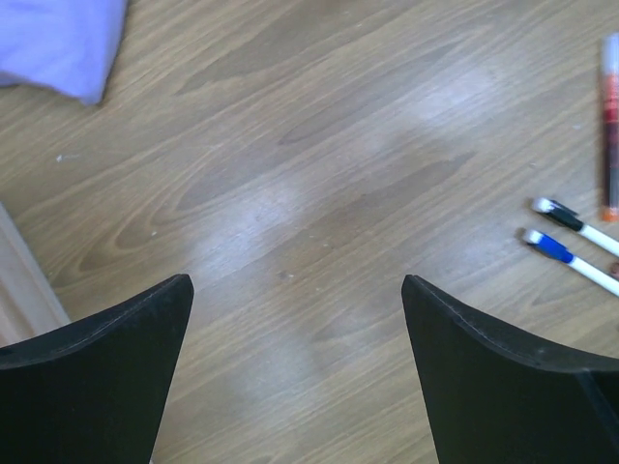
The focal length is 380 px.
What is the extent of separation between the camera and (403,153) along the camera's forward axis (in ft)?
0.965

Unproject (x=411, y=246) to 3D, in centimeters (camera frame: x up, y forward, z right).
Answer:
(-0.8, 29.9, 7.8)

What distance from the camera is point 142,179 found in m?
0.295

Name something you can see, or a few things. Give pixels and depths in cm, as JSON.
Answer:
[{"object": "wooden table", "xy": [319, 145], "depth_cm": 29.4}]

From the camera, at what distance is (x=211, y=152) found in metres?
0.294

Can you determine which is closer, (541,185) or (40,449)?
(40,449)

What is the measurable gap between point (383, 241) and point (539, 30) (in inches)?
7.93

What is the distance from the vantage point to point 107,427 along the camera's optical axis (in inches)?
3.55

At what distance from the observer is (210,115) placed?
0.959 feet

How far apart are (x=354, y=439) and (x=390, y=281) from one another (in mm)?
134

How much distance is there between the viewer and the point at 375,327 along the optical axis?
0.303 meters

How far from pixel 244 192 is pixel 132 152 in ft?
0.306

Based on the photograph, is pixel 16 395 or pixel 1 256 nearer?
pixel 16 395

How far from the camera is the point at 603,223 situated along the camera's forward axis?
0.976 ft

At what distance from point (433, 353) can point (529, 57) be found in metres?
0.280

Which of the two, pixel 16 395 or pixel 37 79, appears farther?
pixel 37 79

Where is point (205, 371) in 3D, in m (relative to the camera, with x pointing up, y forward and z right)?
(-0.109, 0.305, -0.086)

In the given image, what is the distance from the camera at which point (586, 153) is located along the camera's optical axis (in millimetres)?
294
